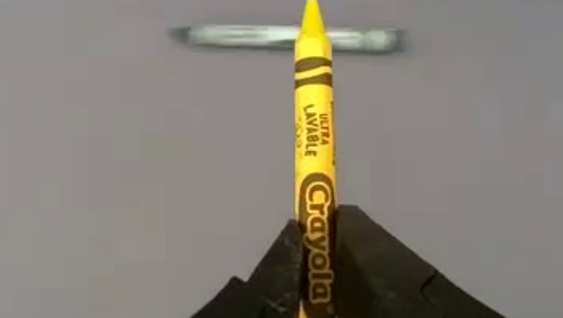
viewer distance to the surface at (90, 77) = 22 cm.
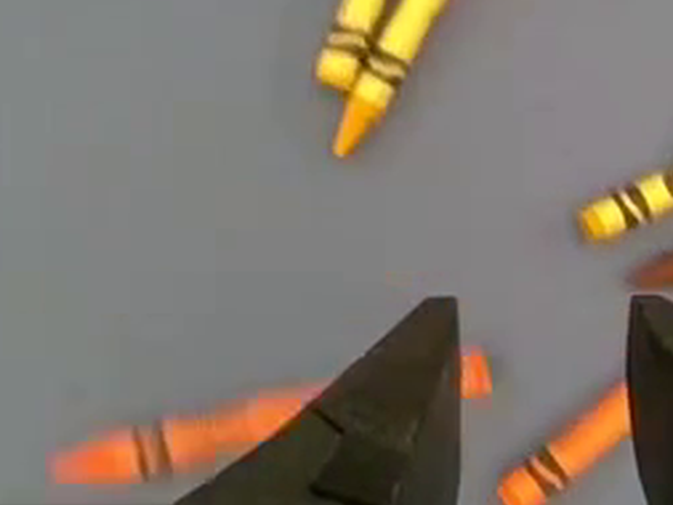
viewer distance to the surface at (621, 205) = 19 cm.
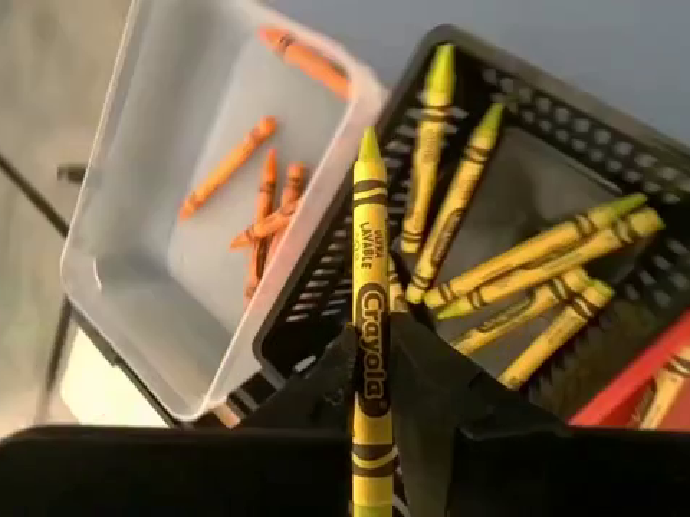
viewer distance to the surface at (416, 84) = 16 cm.
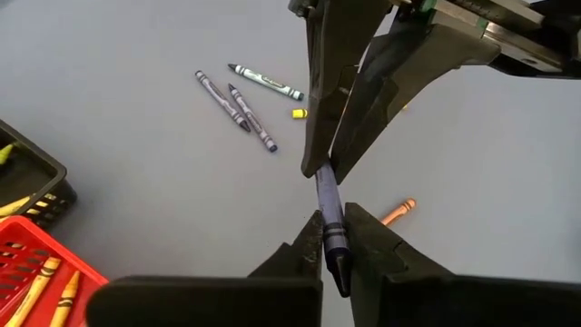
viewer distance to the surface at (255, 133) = 30 cm.
